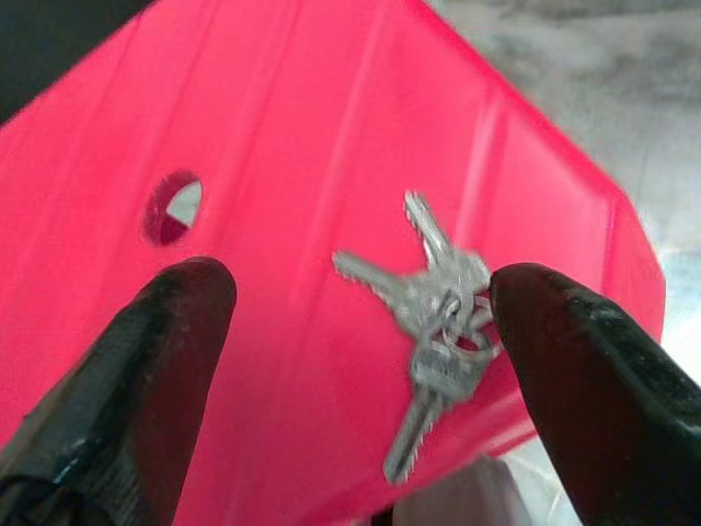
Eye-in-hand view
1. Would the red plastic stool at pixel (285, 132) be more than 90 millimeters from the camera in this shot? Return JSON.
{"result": true}
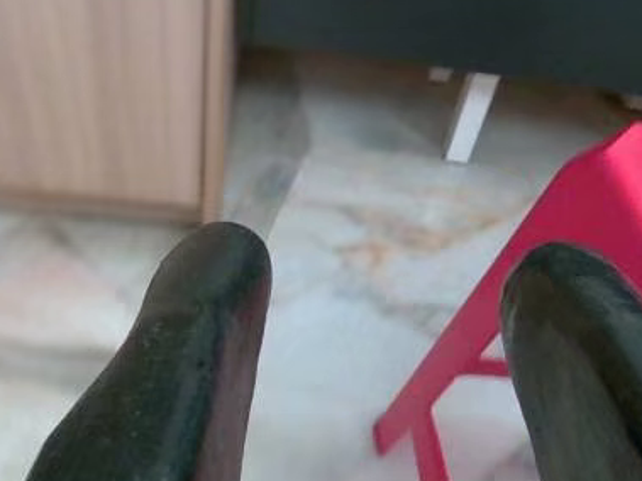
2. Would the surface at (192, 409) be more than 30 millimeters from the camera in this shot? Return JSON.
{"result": true}
